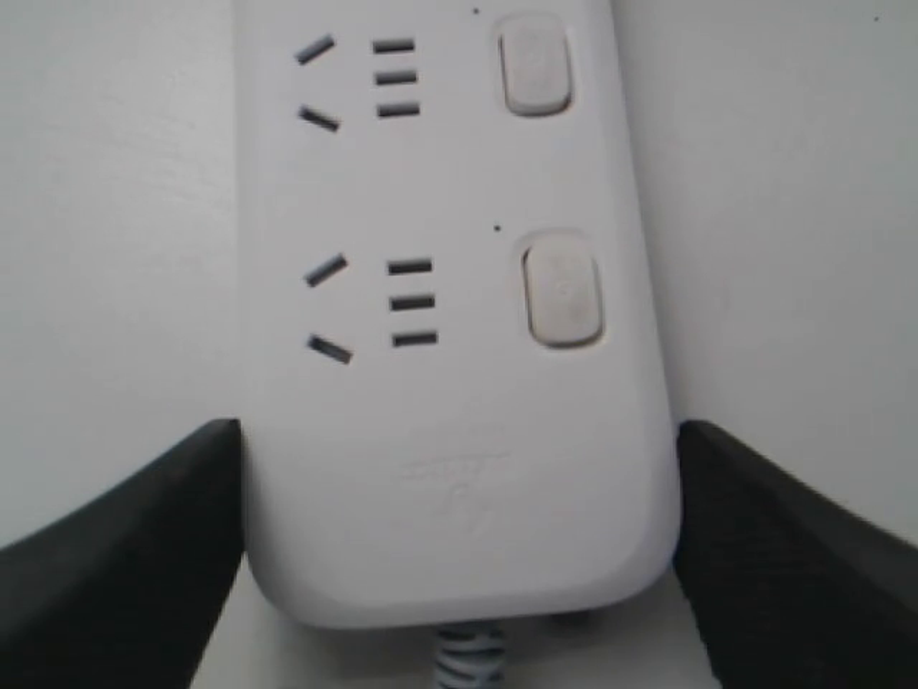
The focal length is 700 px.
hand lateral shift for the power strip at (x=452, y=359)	0.2 centimeters to the left.
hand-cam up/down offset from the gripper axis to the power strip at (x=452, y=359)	2.6 centimeters up.
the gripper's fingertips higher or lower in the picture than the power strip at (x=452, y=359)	Lower.
